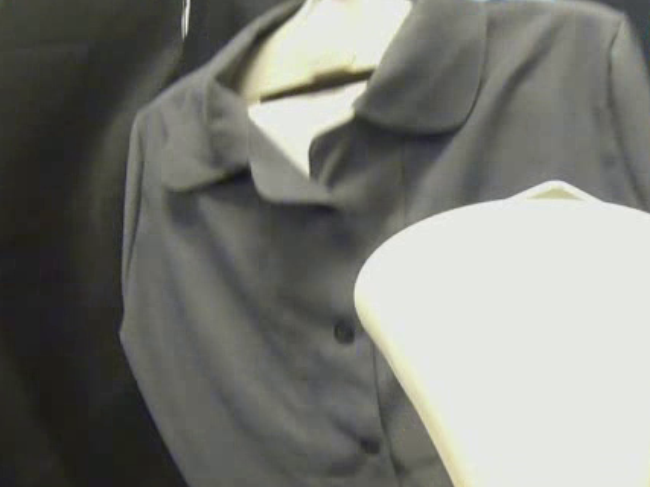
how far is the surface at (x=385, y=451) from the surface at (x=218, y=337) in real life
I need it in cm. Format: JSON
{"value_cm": 16.2}

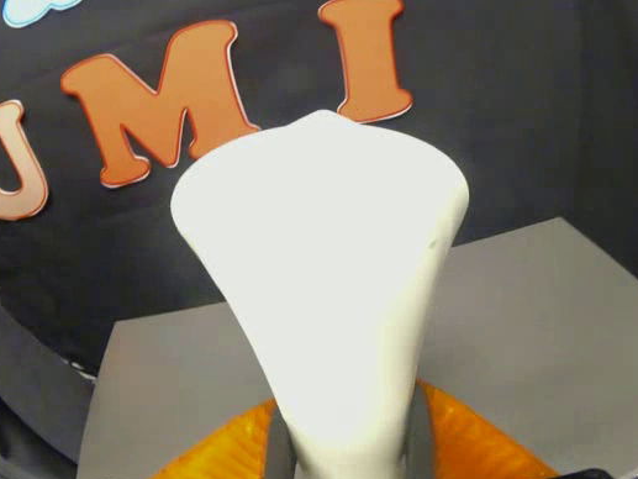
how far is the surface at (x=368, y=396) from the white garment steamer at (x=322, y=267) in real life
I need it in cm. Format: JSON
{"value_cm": 4.7}

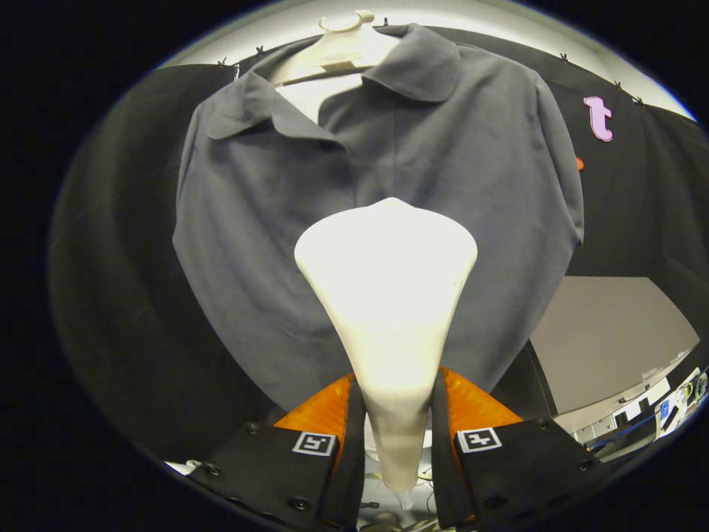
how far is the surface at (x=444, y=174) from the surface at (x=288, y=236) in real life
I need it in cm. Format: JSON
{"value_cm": 15.6}

